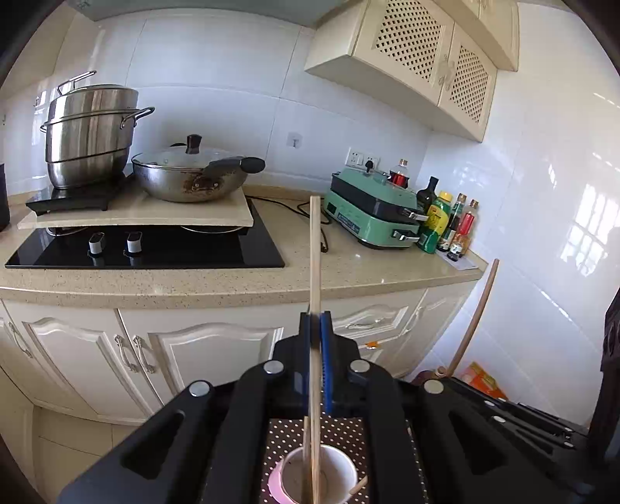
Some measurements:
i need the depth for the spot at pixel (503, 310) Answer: approx. 73.0 centimetres
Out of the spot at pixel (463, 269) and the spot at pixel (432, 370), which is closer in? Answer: the spot at pixel (463, 269)
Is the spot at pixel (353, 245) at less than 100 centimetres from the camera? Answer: yep
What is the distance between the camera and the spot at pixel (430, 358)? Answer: approx. 105.2 centimetres
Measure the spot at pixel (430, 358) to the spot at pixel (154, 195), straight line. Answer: approx. 132.3 centimetres
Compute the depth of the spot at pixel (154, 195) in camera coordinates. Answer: approx. 44.3 centimetres
